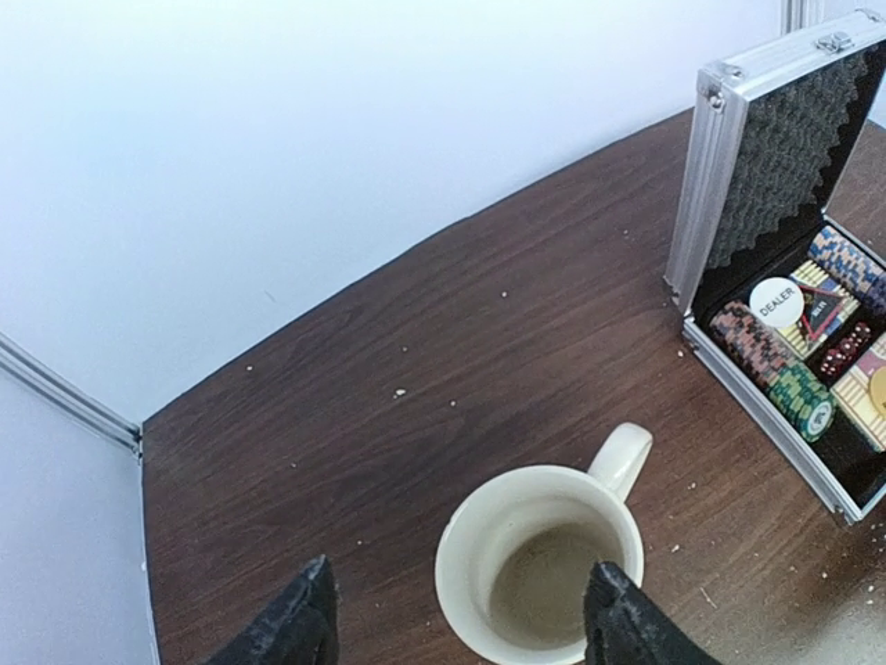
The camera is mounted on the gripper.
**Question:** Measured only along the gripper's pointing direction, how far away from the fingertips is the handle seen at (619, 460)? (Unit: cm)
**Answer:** 10.8 cm.

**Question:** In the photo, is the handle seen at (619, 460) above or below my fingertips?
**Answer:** Above.

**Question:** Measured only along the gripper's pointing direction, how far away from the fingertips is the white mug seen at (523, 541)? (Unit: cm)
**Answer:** 12.6 cm.

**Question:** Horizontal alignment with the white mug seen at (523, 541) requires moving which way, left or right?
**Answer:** Right.

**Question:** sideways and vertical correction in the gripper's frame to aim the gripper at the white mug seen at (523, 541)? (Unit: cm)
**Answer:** Right 3.9 cm; down 12.5 cm.

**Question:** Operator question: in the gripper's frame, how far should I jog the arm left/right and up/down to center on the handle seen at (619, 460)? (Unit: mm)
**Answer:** Right 77 mm; down 51 mm.

